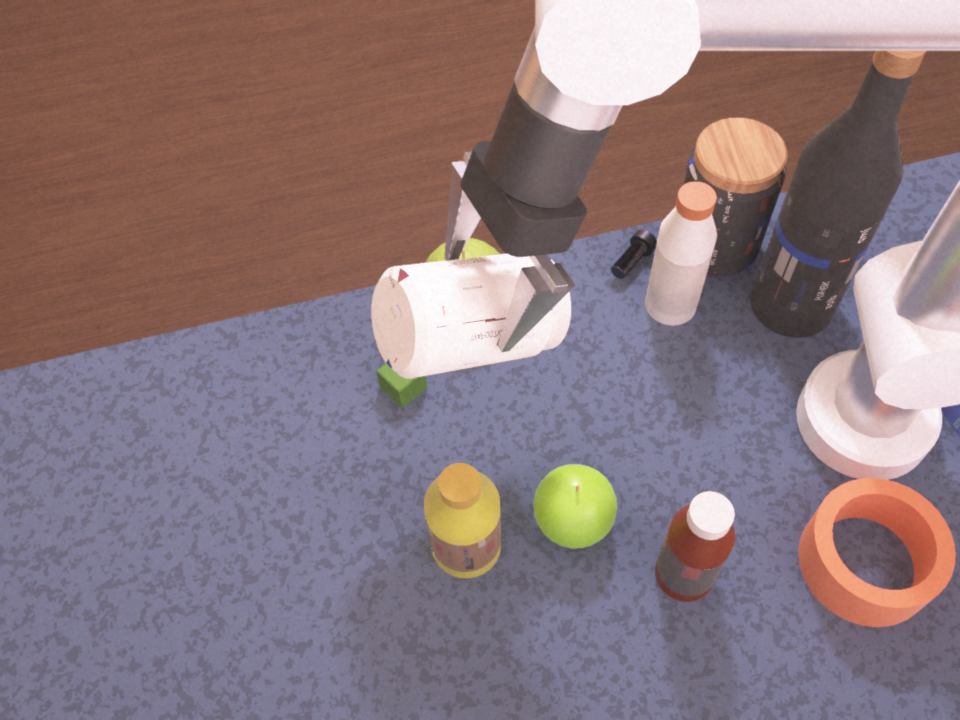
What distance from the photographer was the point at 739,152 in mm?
822

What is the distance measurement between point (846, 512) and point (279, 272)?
51.81 inches

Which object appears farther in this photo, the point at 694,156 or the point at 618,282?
the point at 618,282

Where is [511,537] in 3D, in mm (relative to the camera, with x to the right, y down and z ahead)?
(25, 144, 788)

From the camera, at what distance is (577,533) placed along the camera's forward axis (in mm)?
740

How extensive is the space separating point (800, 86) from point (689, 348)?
56.33 inches

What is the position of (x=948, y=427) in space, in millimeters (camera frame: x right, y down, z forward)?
(398, 57, 828)

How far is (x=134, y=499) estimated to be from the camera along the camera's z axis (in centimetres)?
81.4

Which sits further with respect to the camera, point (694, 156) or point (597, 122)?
point (694, 156)

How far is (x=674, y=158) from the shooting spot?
6.531ft

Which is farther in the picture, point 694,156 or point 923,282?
point 694,156

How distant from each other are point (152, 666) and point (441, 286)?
0.371 m

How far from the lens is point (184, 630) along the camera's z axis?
755 millimetres

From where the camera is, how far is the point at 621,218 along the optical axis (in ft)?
6.275

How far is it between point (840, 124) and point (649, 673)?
42.7 cm

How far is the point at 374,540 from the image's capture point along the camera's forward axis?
0.789 m

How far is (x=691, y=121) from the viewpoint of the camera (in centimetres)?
204.3
